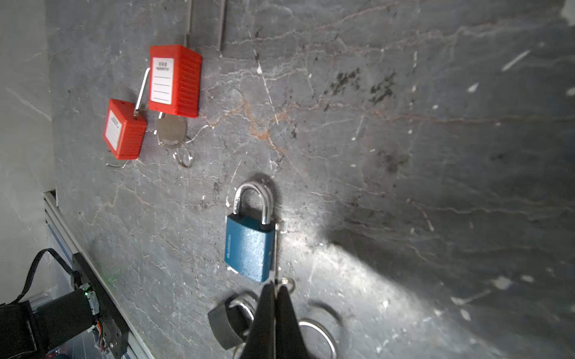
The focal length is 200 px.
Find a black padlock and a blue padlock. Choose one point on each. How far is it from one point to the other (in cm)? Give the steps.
Black padlock: at (230, 324), depth ~ 15.8 cm
Blue padlock: at (250, 234), depth ~ 13.4 cm
Difference across the image ~ 7.4 cm
Depth difference = 15.8 - 13.4 = 2.4 cm
Distance = sqrt(difference across the image**2 + depth difference**2) = sqrt(7.4**2 + 2.4**2) = 7.8 cm
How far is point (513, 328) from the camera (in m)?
0.083
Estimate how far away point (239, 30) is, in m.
0.136
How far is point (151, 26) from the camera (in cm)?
18.6
